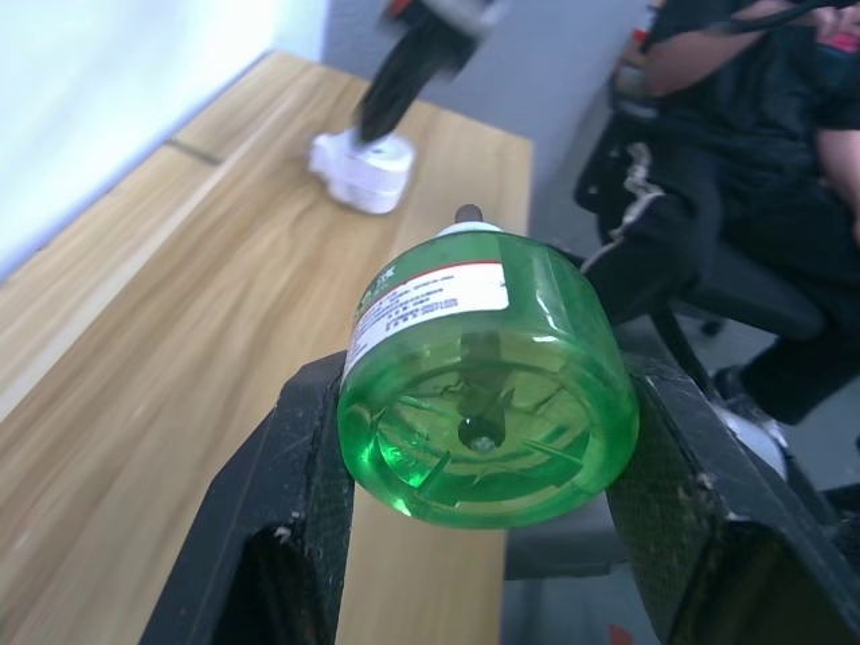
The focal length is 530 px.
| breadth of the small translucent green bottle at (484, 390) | 4.2 centimetres. |
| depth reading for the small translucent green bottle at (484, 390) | 7.2 centimetres. |
